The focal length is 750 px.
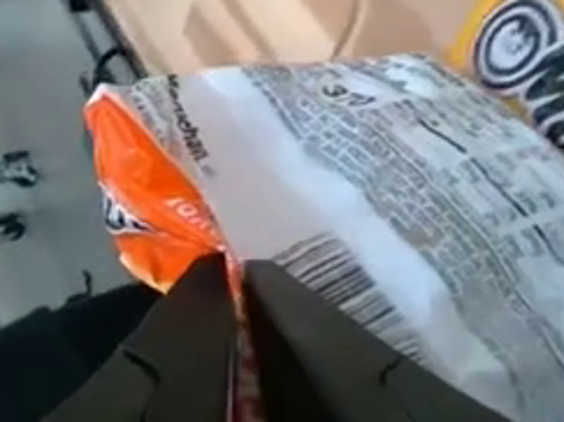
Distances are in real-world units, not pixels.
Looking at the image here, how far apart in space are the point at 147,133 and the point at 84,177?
2942 millimetres

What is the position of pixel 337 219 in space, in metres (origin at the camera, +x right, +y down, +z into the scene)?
(0.009, 0.001, 0.136)

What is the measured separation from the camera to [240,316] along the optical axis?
0.094 meters

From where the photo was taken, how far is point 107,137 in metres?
0.132

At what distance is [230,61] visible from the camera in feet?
1.338

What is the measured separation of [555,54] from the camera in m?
0.205

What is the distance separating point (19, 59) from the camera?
3299 mm

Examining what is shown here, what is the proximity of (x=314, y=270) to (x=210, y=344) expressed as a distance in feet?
0.164

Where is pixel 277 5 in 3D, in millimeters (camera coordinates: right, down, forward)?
(-3, -99, 363)

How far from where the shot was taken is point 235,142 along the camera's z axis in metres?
0.139

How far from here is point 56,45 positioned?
2.891 metres

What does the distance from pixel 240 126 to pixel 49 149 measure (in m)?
3.265

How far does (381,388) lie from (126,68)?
0.469 m

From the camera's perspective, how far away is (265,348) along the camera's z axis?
8.9 cm

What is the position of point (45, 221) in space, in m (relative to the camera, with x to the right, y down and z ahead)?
(-1.139, 0.052, 3.529)

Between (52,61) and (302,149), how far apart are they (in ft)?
9.989

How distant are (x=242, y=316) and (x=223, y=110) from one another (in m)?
0.060

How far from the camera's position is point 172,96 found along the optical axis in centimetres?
14.1
